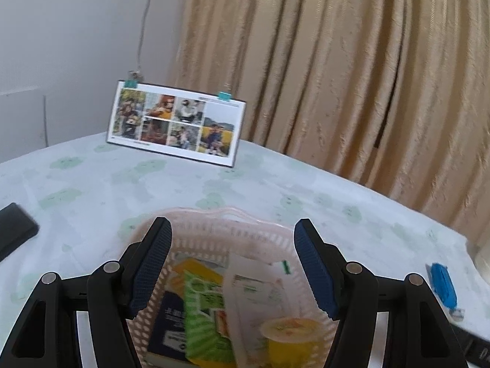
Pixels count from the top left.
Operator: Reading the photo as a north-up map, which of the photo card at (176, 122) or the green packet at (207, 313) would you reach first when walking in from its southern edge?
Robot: the green packet
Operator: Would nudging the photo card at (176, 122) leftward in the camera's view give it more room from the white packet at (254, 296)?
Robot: yes
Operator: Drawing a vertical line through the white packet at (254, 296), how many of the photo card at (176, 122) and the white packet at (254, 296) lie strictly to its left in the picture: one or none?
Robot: one
